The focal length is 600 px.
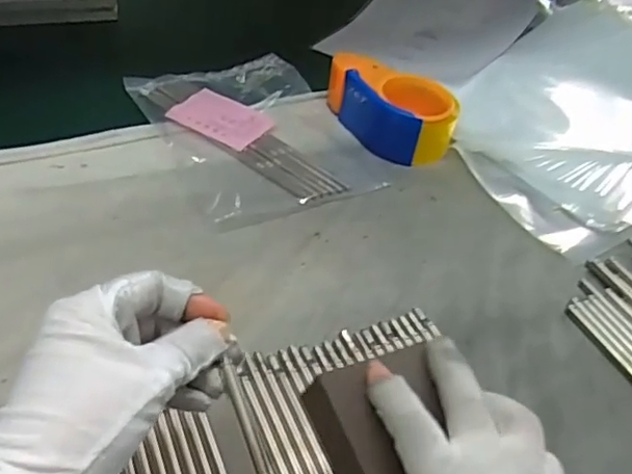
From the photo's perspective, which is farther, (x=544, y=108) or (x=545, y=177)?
(x=544, y=108)

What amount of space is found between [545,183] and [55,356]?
1.684 feet

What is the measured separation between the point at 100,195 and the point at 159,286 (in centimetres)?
28.3

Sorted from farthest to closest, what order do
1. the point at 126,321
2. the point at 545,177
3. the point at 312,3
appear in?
1. the point at 312,3
2. the point at 545,177
3. the point at 126,321

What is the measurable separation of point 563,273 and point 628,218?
110 mm

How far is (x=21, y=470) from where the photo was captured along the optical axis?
202 millimetres

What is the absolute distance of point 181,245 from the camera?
48.6 centimetres

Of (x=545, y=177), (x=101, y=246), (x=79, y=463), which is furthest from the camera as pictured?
(x=545, y=177)

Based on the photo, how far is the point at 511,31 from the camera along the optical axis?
0.862 metres

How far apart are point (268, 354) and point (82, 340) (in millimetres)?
195

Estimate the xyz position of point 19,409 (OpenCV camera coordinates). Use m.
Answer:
(-0.105, 0.061, 0.214)

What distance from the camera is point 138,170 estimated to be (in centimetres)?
55.1

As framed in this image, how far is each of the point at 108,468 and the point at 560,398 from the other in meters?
0.312

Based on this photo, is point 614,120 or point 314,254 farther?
point 614,120

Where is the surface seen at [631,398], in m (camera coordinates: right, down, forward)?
(0.220, 0.113, 0.417)

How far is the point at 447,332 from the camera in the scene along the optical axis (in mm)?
445

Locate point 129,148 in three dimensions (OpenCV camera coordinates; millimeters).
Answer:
(-178, -85, 574)

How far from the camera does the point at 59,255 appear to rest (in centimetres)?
46.4

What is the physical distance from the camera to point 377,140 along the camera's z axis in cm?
61.8

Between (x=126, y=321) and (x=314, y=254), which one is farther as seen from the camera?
(x=314, y=254)

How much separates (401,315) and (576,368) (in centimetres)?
13.0

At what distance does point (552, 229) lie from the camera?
1.813ft

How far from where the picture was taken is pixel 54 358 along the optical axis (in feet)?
0.739
